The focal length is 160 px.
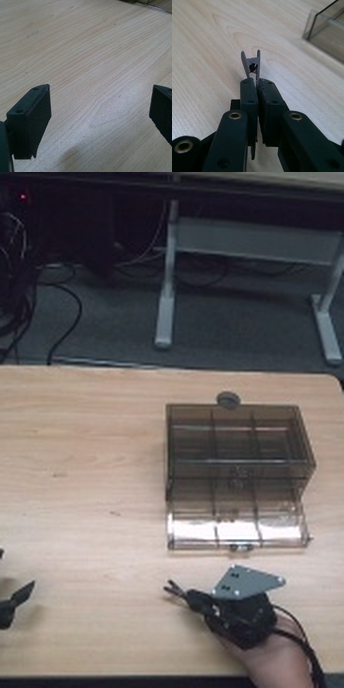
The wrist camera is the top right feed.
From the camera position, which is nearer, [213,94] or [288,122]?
[288,122]

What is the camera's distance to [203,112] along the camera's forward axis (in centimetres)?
11.7

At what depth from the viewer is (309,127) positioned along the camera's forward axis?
65mm

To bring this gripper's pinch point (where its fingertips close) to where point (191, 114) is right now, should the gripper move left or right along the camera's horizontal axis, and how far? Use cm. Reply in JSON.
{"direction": "left", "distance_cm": 4.9}

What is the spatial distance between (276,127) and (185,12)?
0.187 m

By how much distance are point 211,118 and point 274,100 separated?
0.059m

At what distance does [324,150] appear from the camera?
5.4 centimetres

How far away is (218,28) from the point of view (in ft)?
0.560

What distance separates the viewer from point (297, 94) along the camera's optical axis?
12.7cm

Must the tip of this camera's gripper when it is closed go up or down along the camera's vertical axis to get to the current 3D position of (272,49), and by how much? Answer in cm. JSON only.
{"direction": "up", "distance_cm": 4.2}

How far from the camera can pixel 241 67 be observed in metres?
0.141

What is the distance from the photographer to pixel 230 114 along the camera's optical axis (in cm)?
7.1

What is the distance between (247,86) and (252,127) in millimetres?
24

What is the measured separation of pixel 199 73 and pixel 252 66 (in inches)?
2.15

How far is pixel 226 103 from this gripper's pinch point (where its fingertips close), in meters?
0.025

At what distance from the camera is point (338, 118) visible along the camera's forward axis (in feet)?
0.384

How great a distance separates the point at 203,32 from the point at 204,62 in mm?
44

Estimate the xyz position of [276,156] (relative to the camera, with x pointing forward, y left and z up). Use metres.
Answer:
(0.102, -0.011, -0.045)

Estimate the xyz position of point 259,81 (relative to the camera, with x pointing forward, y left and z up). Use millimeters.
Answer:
(98, -1, 3)

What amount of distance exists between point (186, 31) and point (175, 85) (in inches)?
2.86

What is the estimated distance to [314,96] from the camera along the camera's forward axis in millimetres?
126

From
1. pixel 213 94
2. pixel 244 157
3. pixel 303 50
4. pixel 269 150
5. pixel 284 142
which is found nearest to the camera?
pixel 244 157

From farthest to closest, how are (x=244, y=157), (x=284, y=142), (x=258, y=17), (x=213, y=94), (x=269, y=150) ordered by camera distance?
1. (x=258, y=17)
2. (x=213, y=94)
3. (x=269, y=150)
4. (x=284, y=142)
5. (x=244, y=157)

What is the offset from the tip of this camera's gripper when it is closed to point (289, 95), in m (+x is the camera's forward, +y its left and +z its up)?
(0.013, -0.027, -0.001)

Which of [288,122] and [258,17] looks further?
[258,17]

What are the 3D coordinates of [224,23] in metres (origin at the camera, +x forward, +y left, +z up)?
(0.176, 0.039, 0.072)

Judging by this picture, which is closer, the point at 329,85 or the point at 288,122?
the point at 288,122
